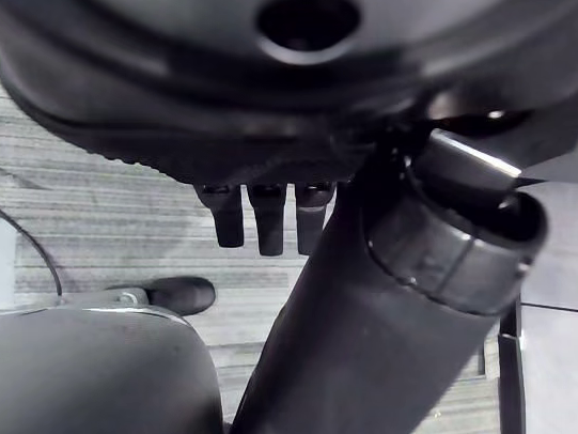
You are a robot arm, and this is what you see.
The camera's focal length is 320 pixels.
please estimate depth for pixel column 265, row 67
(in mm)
51 mm
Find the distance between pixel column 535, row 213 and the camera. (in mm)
47 mm
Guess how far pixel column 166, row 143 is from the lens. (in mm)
71 mm
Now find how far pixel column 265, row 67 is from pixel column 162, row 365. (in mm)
95 mm
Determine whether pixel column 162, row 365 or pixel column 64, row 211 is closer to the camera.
pixel column 162, row 365
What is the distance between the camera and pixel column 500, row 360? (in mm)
707 mm
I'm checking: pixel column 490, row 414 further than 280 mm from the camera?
yes
